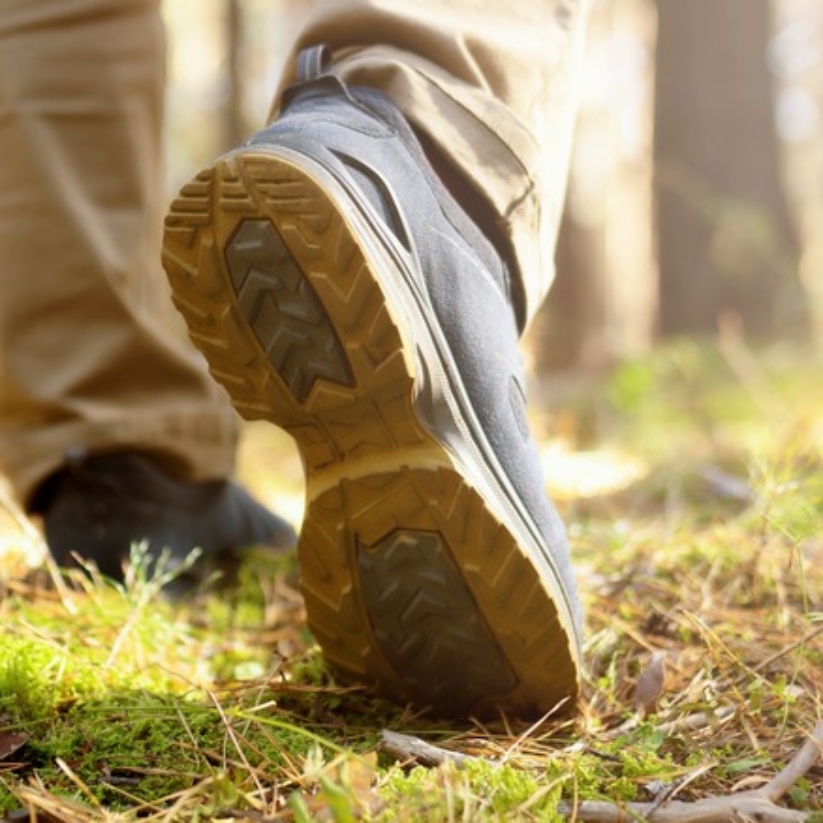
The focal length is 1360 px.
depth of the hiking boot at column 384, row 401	22 inches.
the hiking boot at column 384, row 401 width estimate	5 inches.
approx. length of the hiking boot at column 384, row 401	11 inches.
